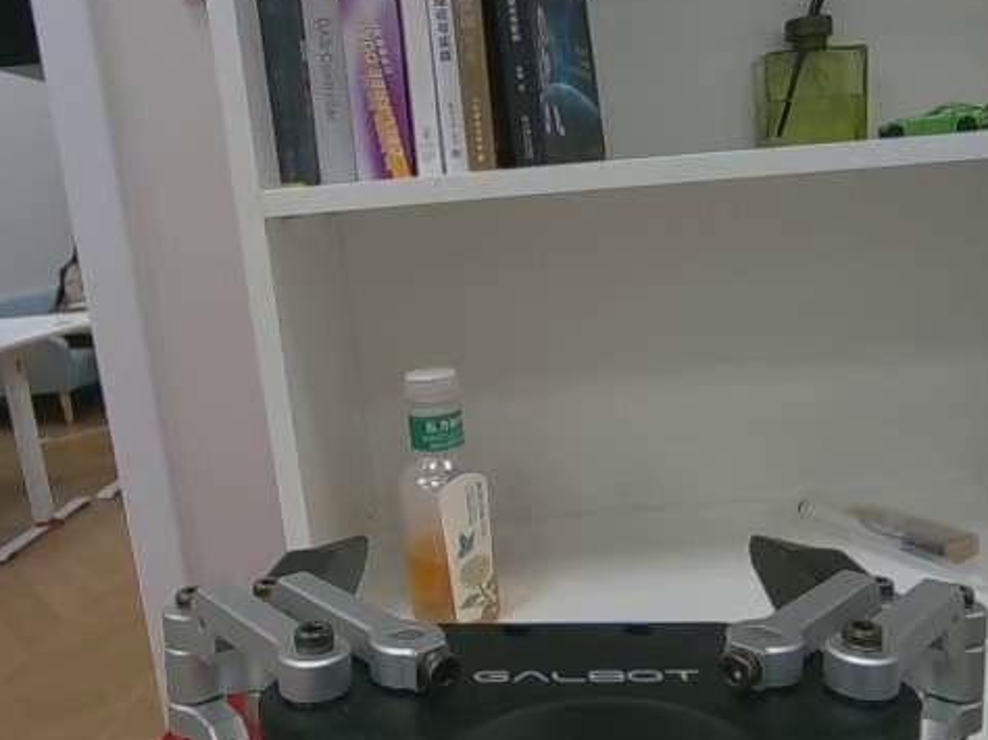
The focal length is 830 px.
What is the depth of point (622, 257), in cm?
79.8
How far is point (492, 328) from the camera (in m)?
0.812
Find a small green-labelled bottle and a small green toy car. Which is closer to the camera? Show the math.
Small green-labelled bottle: at (828, 111), depth ≈ 73.1 cm
Small green toy car: at (957, 117), depth ≈ 58.7 cm
Comparison: 58.7 < 73.1
Answer: small green toy car
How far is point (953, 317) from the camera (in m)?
0.809
